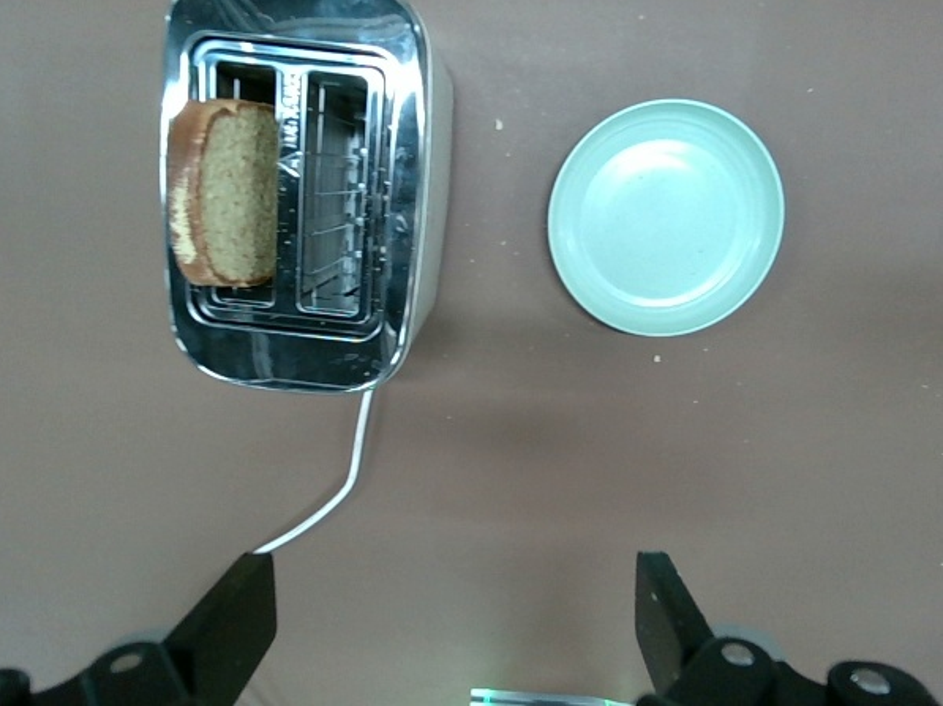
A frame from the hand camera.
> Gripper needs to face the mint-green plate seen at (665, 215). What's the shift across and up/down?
6.2 in to the right; 5.2 in up
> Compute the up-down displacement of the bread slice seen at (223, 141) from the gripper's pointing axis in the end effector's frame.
5.9 in up
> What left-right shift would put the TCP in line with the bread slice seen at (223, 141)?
5.3 in to the left
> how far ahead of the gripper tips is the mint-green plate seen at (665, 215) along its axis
15.0 in
